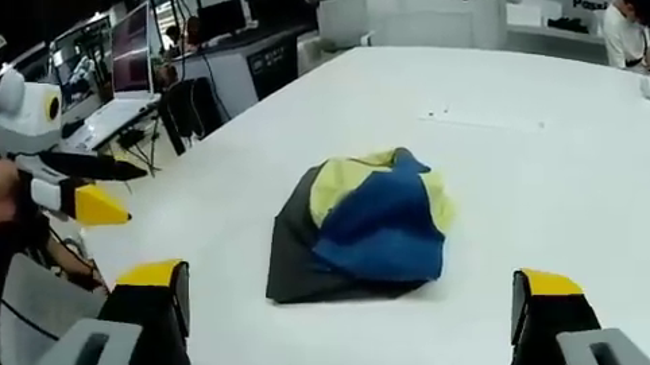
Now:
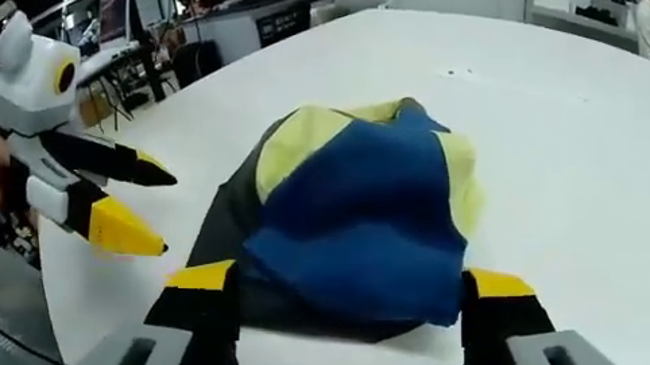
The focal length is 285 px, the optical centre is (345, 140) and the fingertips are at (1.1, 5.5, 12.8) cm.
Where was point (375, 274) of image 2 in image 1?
[395, 256]
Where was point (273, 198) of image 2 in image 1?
[326, 222]
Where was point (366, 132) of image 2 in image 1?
[380, 178]
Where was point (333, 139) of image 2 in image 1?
[362, 184]
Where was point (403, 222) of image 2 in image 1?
[407, 227]
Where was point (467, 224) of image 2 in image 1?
[444, 226]
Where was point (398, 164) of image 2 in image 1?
[400, 196]
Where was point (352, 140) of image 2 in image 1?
[374, 184]
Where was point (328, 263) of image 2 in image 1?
[367, 253]
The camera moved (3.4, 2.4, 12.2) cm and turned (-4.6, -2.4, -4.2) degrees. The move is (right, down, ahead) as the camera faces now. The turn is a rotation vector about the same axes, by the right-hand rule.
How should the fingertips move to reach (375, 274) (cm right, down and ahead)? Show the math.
Same point in image 1: (395, 256)
Lens distortion: too large to triangulate
Depth by eye: about 13.2 cm
Right of the camera: about 1.5 cm
Down from the camera: about 6.8 cm
Offset = (right, down, depth) - fingertips = (1.5, 6.8, 13.2) - (1.1, 5.5, 12.8) = (0.4, 1.3, 0.4) cm
Is that point where the fingertips would close? maybe
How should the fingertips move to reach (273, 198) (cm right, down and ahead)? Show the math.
Same point in image 1: (326, 222)
Lens distortion: small
Corrected for the turn = (326, 222) rotated by (4.6, 2.4, 4.2) degrees = (333, 196)
Disparity in x = 333 - 273 = 60 px
Pixels from centre = 333 - 345 = -12 px
Depth = (focal length * move right - pixels from centre * move ahead) / disparity = (285 * 3.4 - (-12) * 12.2) / 60 = (969 - (-146.4)) / 60 = 1115.4 / 60 = 18.6 cm
Right of the camera: about -4.9 cm
Down from the camera: about 4.0 cm
Offset = (right, down, depth) - fingertips = (-4.9, 4.0, 18.6) - (1.1, 5.5, 12.8) = (-6.0, -1.5, 5.8) cm
Is that point where the fingertips would close? no
